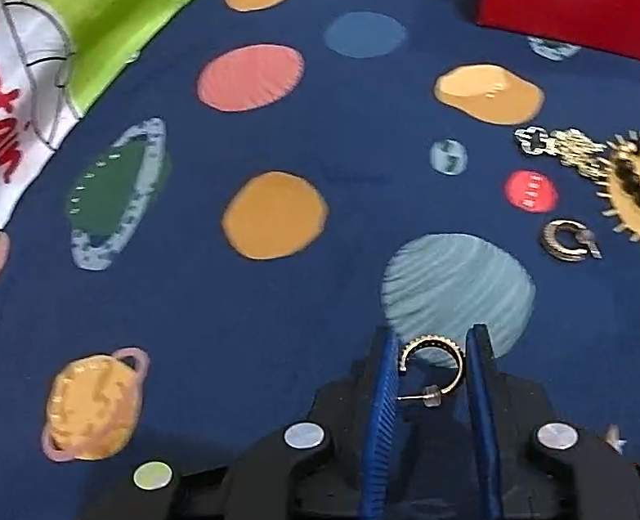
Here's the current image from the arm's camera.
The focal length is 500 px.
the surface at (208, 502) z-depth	2.8 in.
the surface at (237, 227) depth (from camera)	7.0 in.
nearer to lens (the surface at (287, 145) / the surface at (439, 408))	The surface at (439, 408).
